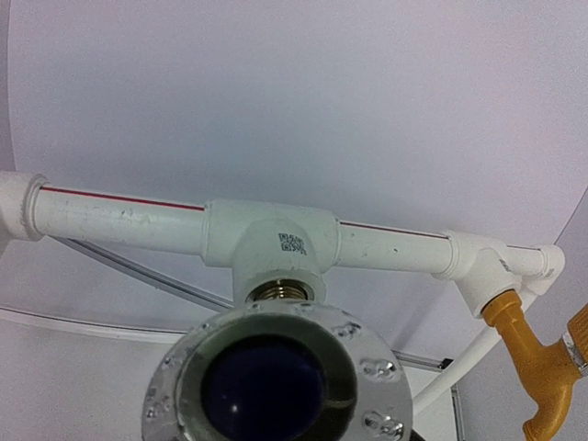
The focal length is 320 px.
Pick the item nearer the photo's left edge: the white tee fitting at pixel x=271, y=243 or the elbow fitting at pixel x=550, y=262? The white tee fitting
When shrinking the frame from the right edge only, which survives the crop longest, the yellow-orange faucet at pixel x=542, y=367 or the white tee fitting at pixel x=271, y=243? The white tee fitting
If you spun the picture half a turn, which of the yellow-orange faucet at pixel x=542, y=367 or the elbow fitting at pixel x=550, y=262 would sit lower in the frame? The elbow fitting
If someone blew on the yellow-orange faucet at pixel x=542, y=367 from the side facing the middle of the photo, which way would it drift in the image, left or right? Right
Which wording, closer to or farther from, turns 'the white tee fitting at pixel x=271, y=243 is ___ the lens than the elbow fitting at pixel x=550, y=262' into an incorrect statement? Farther from
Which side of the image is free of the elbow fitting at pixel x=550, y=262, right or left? Left
